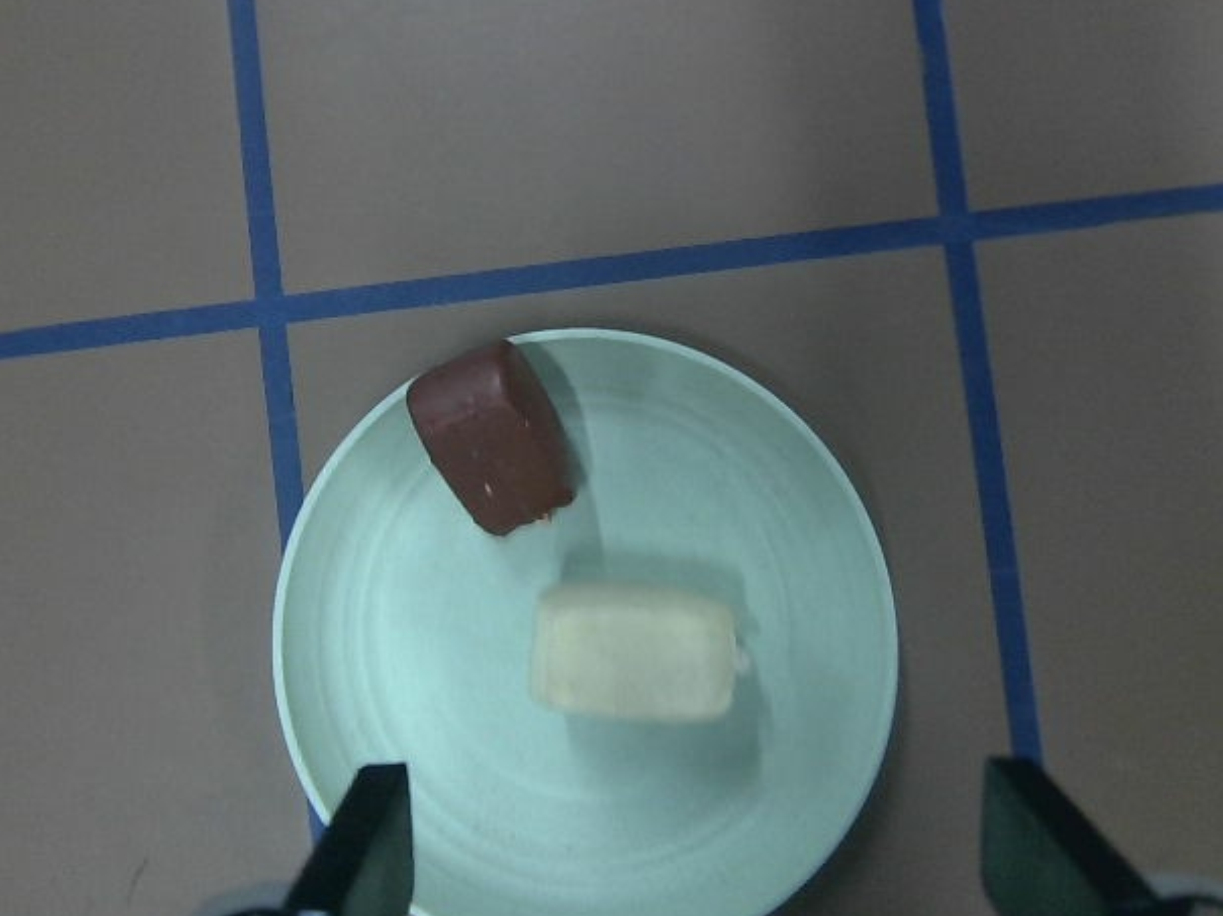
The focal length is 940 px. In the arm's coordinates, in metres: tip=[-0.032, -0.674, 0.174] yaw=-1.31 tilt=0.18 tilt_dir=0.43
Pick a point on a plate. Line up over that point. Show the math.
Plate: at (556, 817)
Where the gripper would land: (676, 664)
Gap right in the image ≈ -0.040 m
Gap up in the image ≈ -0.059 m
Image right, in the arm's axes = (cos(yaw), sin(yaw)) = (cos(-1.31), sin(-1.31)) = (0.258, -0.966)
Image up, in the arm's axes = (-sin(yaw), cos(yaw)) = (0.966, 0.258)
Move = gap right × image right + gap up × image up = -0.040 × (0.258, -0.966) + (-0.059) × (0.966, 0.258) = (-0.067, 0.023) m
Goal = tip + move = (-0.032, -0.674) + (-0.067, 0.023) = (-0.099, -0.651) m
Distance to move = √((-0.067)² + 0.023²) = 0.071 m
Lined up before moving (within 0.02 m)? 0.071 ≥ 0.02, so no
